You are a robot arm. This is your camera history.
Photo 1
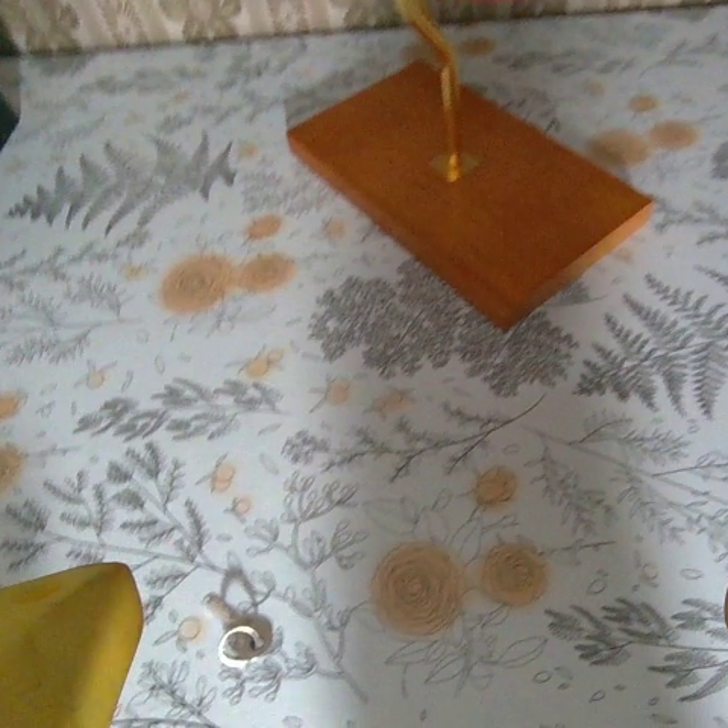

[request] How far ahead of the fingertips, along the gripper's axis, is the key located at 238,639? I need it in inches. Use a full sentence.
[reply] Counting only the direction the gripper points, the key located at 238,639 is ahead of the jaw tips by 4.0 inches.
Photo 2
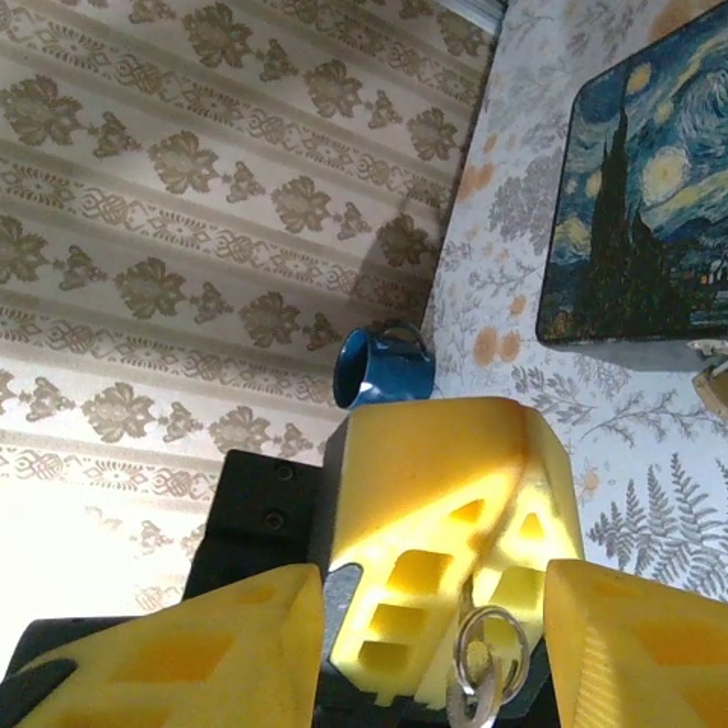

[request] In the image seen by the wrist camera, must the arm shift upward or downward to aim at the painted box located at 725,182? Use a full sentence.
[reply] Per the wrist feed, pointing the jaws at the painted box located at 725,182 needs a move up.
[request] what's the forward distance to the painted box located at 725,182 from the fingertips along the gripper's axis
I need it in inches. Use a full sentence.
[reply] Projected onto the approach axis, the distance from the fingertips to the painted box located at 725,182 comes to 8.4 inches.
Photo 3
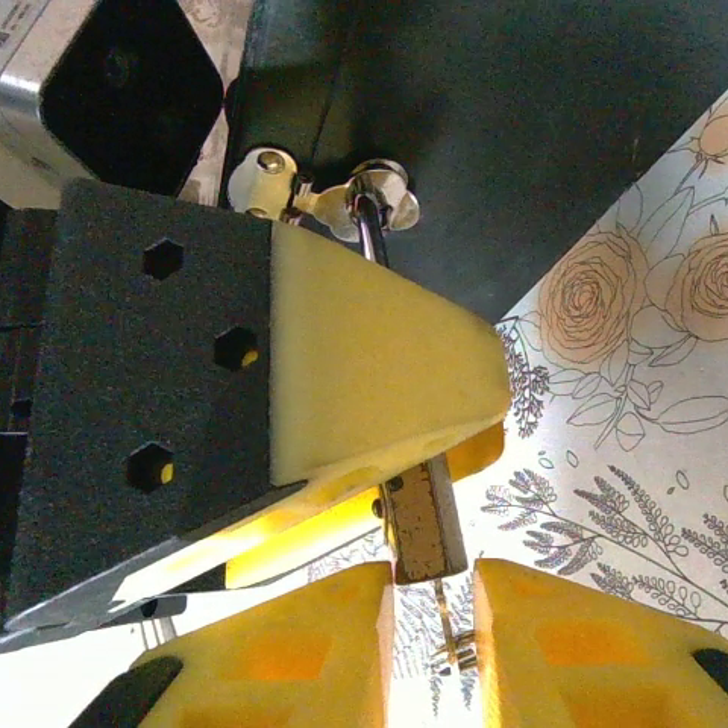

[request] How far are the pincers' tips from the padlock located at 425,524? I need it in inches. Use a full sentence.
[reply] The padlock located at 425,524 lies roughly 0.5 inches from the fingertips.
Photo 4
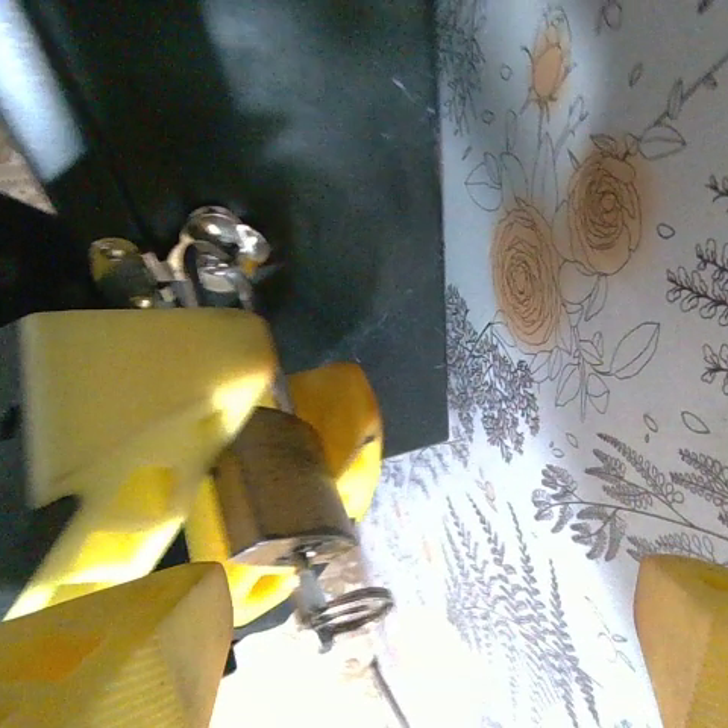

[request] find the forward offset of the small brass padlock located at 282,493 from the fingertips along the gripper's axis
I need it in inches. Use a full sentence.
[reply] The forward distance from the fingertips along the gripper's pointing direction to the small brass padlock located at 282,493 is 0.4 inches.
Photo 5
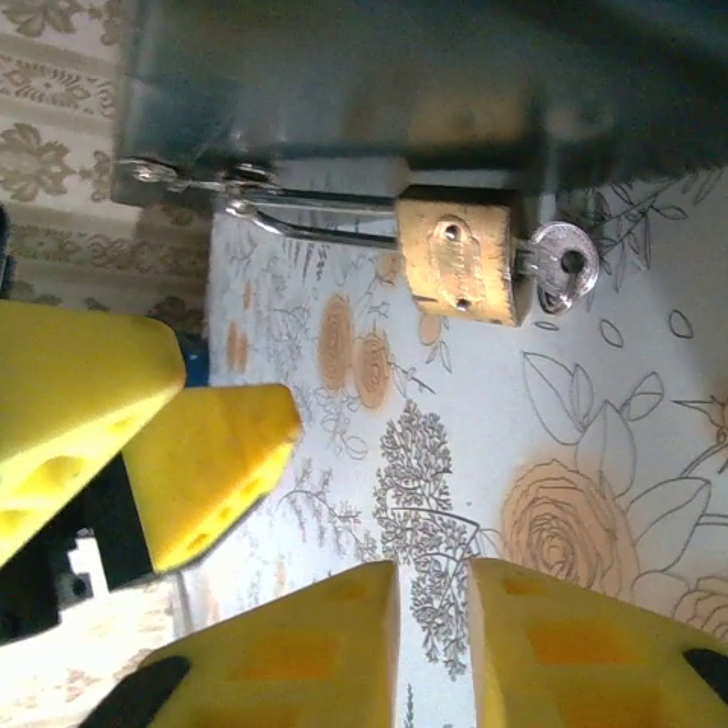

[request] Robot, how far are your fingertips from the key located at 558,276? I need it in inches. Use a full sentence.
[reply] The key located at 558,276 lies roughly 2.6 inches from the fingertips.
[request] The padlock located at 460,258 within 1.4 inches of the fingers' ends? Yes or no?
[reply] No
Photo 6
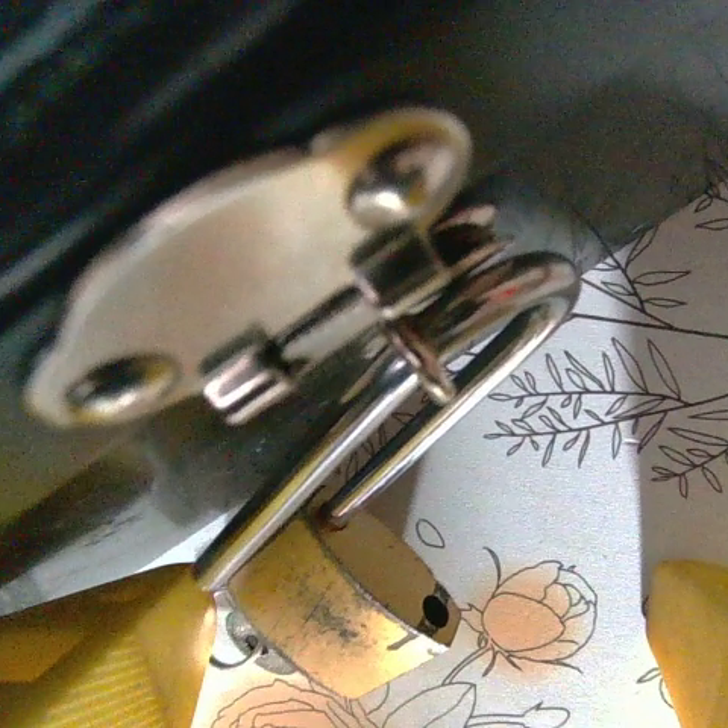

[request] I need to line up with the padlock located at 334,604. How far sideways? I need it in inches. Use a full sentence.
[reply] The sideways correction needed to align the end effector with the padlock located at 334,604 is 0.6 inches to the left.
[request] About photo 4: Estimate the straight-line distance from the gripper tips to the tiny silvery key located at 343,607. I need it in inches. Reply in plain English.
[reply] Straight-line range from the fingertips to the tiny silvery key located at 343,607: 0.6 inches.
